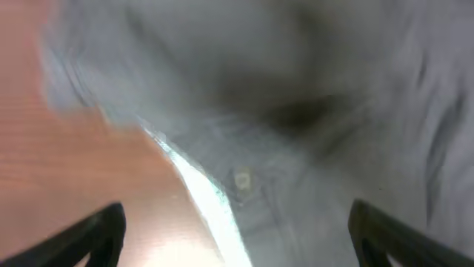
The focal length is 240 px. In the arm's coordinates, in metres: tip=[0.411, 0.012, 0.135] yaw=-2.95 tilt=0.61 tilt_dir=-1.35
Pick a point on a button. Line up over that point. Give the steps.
Button: pixel (242, 180)
Where the gripper would land: (238, 195)
Offset right in the picture ≈ 0.004 m
Offset up in the picture ≈ 0.015 m
Picture right, in the arm's axes = (cos(yaw), sin(yaw)) = (cos(-2.95), sin(-2.95)) = (-0.982, -0.190)
Picture up, in the arm's axes = (-sin(yaw), cos(yaw)) = (0.190, -0.982)
Move = offset right * picture right + offset up * picture up = 0.004 * (-0.982, -0.190) + 0.015 * (0.190, -0.982) = (-0.001, -0.015) m
Goal = tip + move = (0.411, 0.012) + (-0.001, -0.015) = (0.410, -0.003) m
Length of the move = sqrt((-0.001)^2 + (-0.015)^2) = 0.015 m
Lined up before moving (within 0.02 m)? 0.015 < 0.02, so yes
